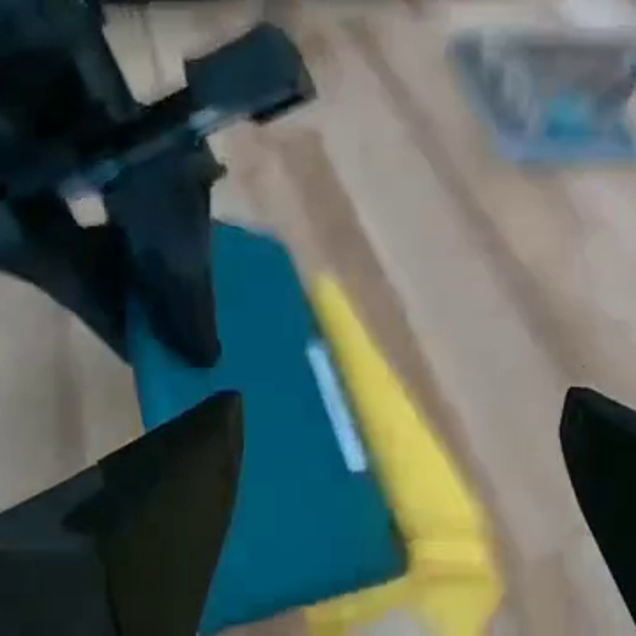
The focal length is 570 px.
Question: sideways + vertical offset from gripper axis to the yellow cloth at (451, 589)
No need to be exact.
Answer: Needs 1 inch right and 6 inches down to point at the yellow cloth.

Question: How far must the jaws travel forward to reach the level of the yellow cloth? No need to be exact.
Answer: That'd be 4 inches.

